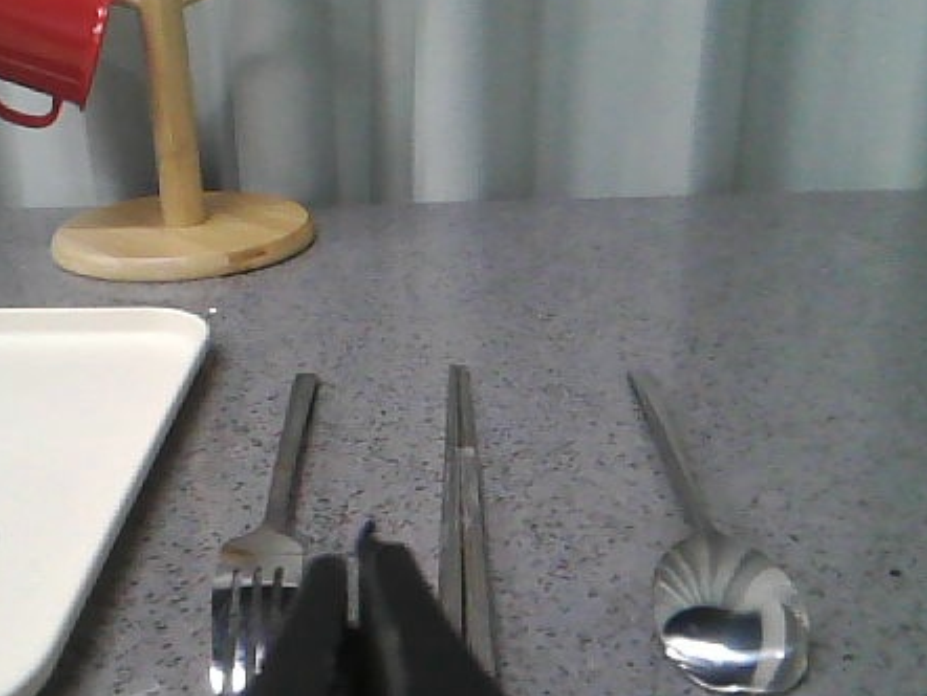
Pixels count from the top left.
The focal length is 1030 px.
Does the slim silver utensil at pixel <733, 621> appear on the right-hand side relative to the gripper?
yes
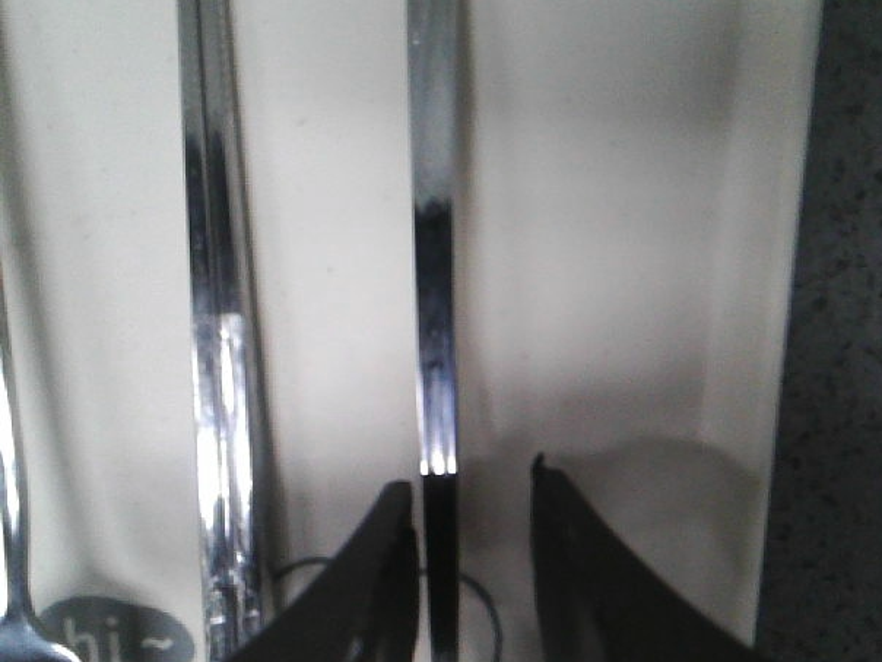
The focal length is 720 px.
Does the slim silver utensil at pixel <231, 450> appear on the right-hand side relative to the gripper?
no
